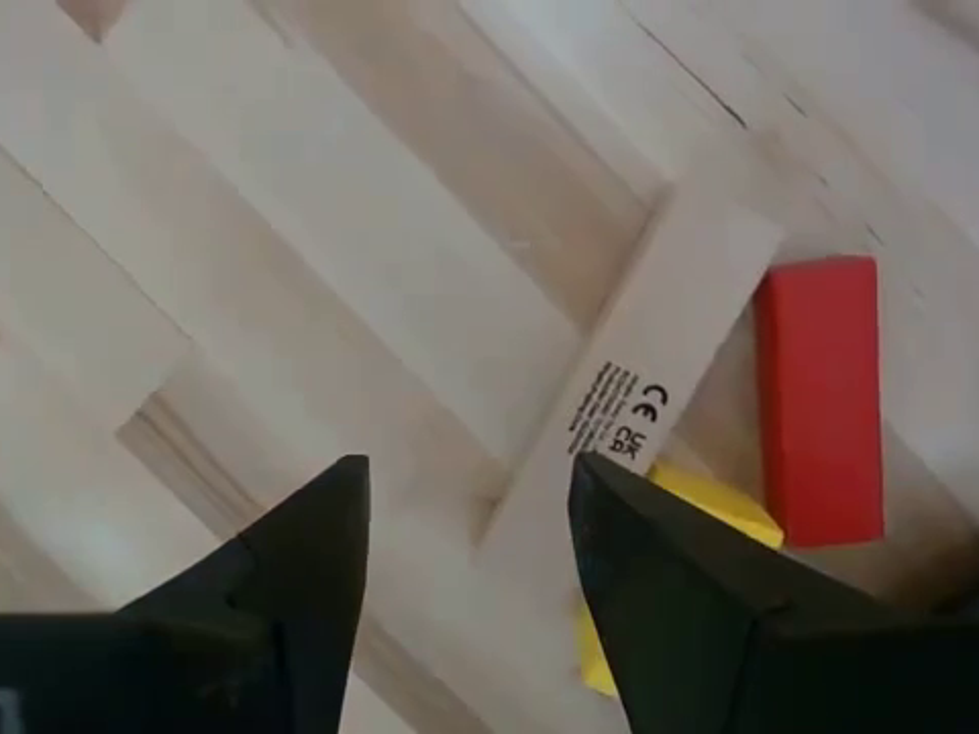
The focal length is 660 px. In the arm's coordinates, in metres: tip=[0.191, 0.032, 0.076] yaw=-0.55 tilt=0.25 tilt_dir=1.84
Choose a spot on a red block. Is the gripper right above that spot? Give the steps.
Red block: pixel (820, 398)
Where the gripper would land: (500, 383)
Offset right in the picture: about 0.083 m
Offset up in the picture: about 0.002 m
Picture right, in the arm's axes = (cos(yaw), sin(yaw)) = (cos(-0.55), sin(-0.55)) = (0.853, -0.523)
Picture up, in the arm's axes = (-sin(yaw), cos(yaw)) = (0.523, 0.853)
Move = offset right * picture right + offset up * picture up = 0.083 * (0.853, -0.523) + 0.002 * (0.523, 0.853) = (0.072, -0.042) m
Target = tip + move = (0.191, 0.032) + (0.072, -0.042) = (0.263, -0.010) m
Length of the move = sqrt(0.072^2 + (-0.042)^2) = 0.083 m
Lined up (within 0.02 m)? 0.083 >= 0.02, so no
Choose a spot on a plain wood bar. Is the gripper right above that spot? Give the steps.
Plain wood bar: pixel (647, 378)
Where the gripper would land: (500, 383)
Offset right in the picture: about 0.040 m
Offset up in the picture: about 0.006 m
Picture right, in the arm's axes = (cos(yaw), sin(yaw)) = (cos(-0.55), sin(-0.55)) = (0.853, -0.523)
Picture up, in the arm's axes = (-sin(yaw), cos(yaw)) = (0.523, 0.853)
Move = offset right * picture right + offset up * picture up = 0.040 * (0.853, -0.523) + 0.006 * (0.523, 0.853) = (0.037, -0.016) m
Target = tip + move = (0.191, 0.032) + (0.037, -0.016) = (0.228, 0.016) m
Length of the move = sqrt(0.037^2 + (-0.016)^2) = 0.040 m
Lined up (within 0.02 m)? 0.040 >= 0.02, so no
